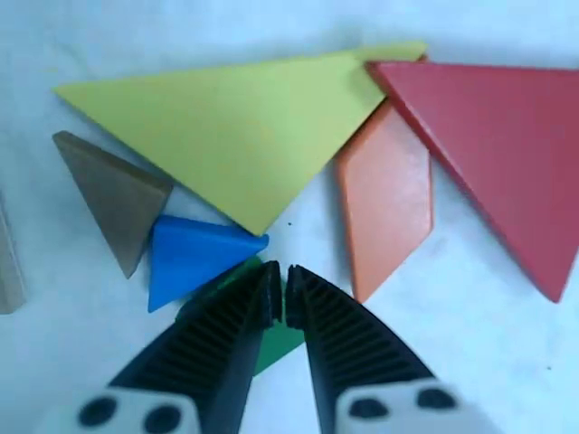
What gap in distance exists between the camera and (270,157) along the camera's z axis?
0.370ft

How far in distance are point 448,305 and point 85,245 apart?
0.125 m

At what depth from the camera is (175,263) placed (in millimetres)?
128

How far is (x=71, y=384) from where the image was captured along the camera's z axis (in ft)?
0.563

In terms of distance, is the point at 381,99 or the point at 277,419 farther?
the point at 277,419

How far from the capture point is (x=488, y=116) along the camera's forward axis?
10.4 centimetres

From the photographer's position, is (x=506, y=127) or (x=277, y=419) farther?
(x=277, y=419)

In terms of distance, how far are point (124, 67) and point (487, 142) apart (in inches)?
3.91

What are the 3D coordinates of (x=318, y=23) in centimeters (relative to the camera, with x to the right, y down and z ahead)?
(0.9, -4.8, 10.6)

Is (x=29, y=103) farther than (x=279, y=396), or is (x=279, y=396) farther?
(x=279, y=396)

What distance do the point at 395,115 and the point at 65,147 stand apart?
3.57 inches

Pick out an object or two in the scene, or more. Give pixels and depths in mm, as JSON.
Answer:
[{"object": "orange parallelogram", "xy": [385, 207], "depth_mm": 117}, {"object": "red triangle", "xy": [488, 144], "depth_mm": 107}, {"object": "brown triangle", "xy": [113, 194], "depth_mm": 120}, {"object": "small blue triangle", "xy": [194, 259], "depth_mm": 127}, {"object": "large yellow-green triangle", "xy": [243, 126], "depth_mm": 110}]

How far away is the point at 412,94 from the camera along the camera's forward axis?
0.099 meters

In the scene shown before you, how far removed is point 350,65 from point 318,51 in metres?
0.012

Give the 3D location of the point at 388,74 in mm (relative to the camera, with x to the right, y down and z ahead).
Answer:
(24, -32, 97)

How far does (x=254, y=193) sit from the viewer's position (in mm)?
117

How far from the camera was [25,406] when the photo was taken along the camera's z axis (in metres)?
0.178

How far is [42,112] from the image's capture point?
122 millimetres
